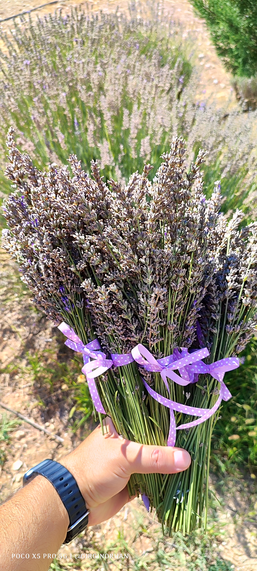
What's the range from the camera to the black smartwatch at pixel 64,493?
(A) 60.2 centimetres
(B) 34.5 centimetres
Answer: B
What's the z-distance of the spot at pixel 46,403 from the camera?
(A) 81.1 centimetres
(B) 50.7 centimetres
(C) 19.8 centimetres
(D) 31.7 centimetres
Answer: B
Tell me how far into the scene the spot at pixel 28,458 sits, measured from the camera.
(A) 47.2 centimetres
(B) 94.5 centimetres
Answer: A
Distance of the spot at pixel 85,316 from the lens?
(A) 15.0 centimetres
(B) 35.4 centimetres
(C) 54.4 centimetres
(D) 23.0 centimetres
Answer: B
